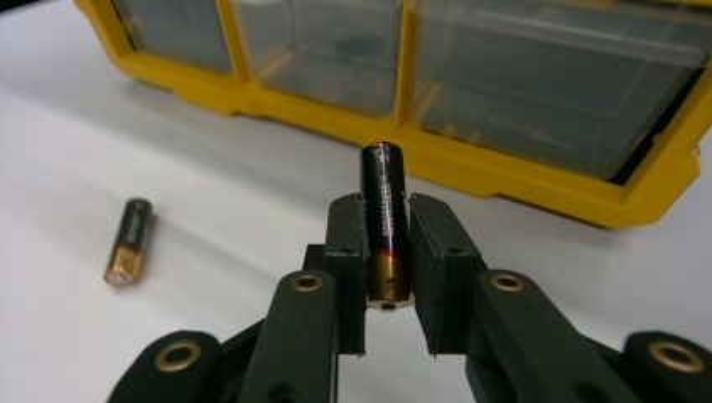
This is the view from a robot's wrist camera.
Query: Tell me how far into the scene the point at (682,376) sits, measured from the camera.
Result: 0.05 meters
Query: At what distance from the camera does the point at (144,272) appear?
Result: 0.18 meters
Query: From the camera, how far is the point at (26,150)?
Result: 0.25 meters
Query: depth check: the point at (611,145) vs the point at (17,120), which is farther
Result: The point at (17,120)
